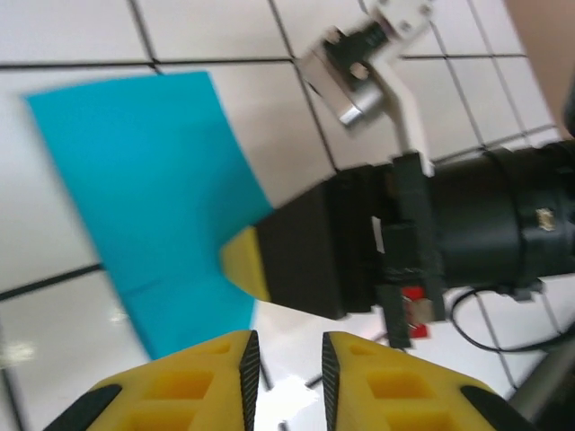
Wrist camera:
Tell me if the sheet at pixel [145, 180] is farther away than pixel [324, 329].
No
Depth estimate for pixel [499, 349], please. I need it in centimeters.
Approximately 29.0 cm.
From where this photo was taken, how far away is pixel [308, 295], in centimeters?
It's roughly 15.0 cm from the lens.
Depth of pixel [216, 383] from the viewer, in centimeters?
Its depth is about 6.5 cm.
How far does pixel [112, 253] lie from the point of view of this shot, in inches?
6.5 in or so.
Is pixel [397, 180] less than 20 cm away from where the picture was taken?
Yes
